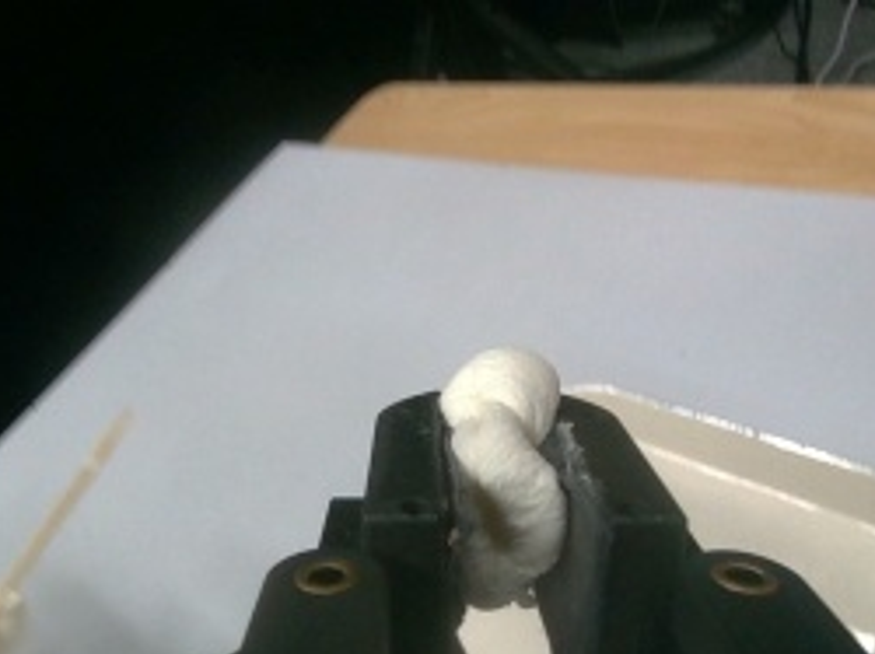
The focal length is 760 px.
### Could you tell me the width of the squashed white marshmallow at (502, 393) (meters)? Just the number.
0.011

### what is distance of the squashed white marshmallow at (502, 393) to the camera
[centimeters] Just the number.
10.2

